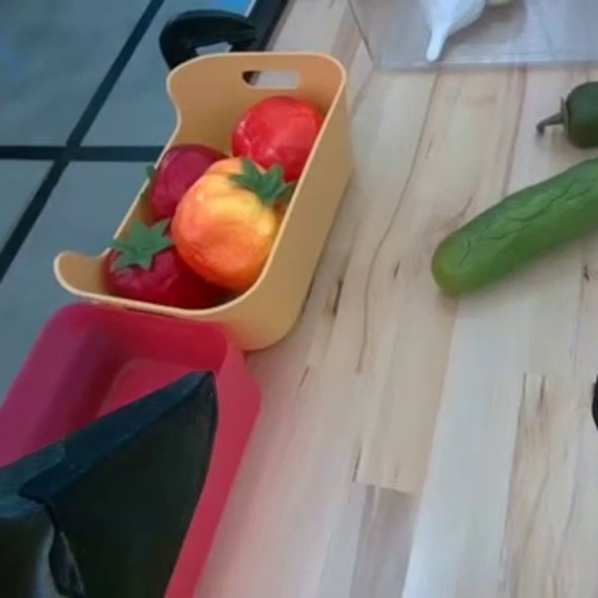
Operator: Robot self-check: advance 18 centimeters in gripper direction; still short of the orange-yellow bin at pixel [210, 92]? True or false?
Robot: true
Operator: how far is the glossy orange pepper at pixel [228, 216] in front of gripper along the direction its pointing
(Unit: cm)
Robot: 19.8 centimeters
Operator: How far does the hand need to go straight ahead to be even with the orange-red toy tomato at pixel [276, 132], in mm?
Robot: 281 millimeters
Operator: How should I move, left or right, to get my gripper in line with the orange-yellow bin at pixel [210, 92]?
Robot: left
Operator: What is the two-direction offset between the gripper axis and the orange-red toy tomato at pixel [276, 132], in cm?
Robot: left by 6.5 centimeters; up by 4.1 centimeters
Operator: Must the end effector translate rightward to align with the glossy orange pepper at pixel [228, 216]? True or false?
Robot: false
